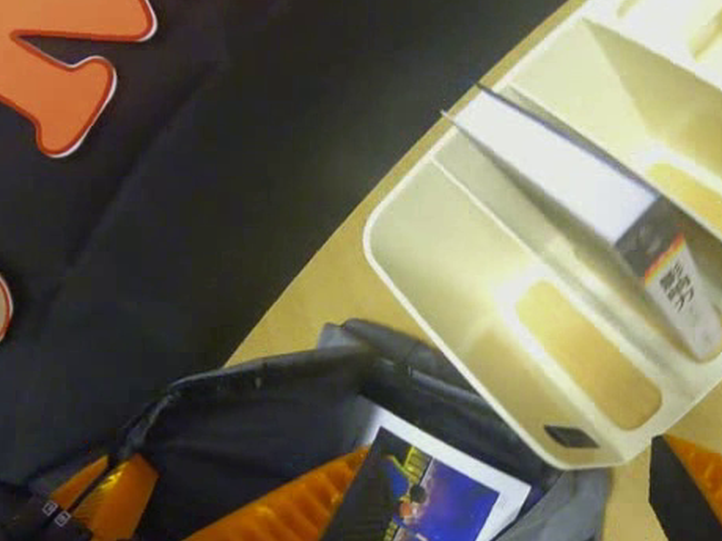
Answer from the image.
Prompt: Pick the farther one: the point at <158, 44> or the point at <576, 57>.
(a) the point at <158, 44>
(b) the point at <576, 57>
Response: a

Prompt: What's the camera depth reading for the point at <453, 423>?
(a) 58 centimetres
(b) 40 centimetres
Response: b

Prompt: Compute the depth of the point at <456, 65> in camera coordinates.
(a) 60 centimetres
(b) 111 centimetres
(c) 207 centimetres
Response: a

